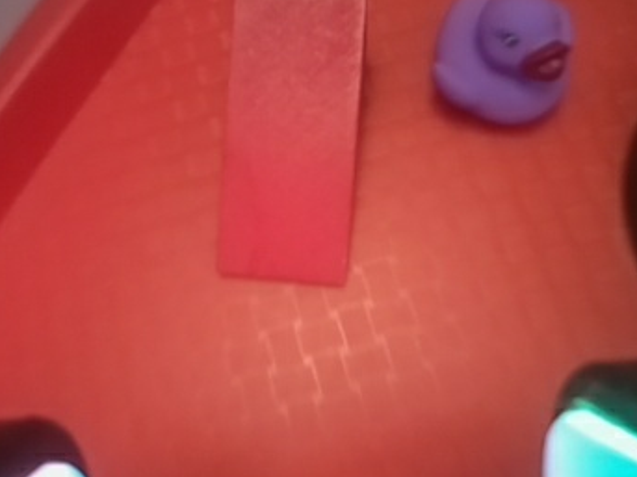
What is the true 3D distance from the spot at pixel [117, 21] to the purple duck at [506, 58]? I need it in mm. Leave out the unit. 100
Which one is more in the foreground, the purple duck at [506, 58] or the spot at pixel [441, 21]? purple duck at [506, 58]
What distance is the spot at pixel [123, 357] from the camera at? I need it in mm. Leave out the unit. 141
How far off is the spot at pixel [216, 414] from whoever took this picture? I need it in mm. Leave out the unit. 137
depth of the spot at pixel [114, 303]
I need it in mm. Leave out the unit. 144
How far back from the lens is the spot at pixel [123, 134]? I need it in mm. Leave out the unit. 156
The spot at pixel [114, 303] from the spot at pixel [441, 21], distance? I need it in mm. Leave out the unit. 110
